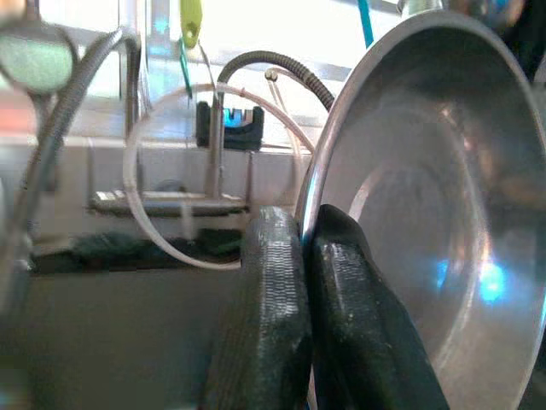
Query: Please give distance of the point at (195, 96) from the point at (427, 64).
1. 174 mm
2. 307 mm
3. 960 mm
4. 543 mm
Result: 2. 307 mm
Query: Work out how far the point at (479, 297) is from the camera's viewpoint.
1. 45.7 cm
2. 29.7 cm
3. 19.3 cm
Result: 3. 19.3 cm
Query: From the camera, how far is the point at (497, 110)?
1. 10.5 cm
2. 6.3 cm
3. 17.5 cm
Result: 3. 17.5 cm
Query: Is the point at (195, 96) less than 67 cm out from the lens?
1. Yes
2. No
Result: 1. Yes
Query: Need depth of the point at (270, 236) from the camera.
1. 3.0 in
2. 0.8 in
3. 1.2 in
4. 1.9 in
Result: 1. 3.0 in
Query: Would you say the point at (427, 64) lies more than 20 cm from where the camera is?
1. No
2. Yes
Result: 1. No
